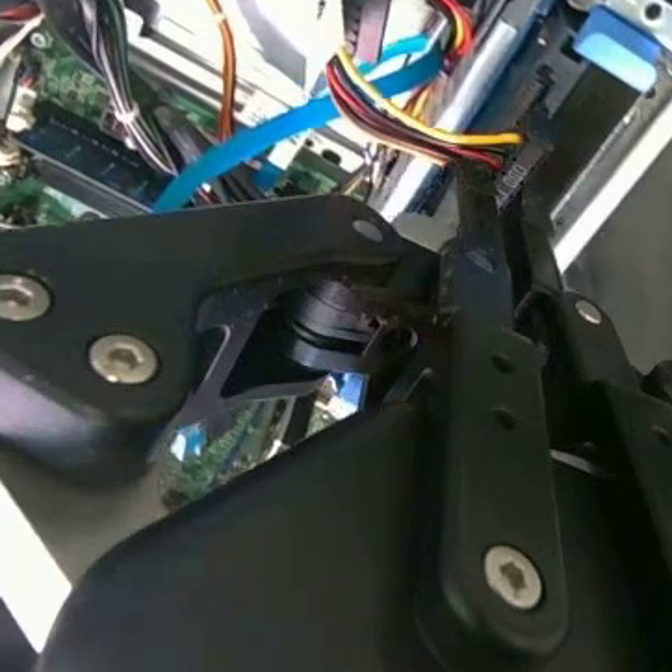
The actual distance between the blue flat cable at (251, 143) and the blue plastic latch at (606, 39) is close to 9.9 centimeters.
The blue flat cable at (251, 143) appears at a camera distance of 19.4 centimeters.
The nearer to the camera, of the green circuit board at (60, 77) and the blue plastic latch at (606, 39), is the blue plastic latch.
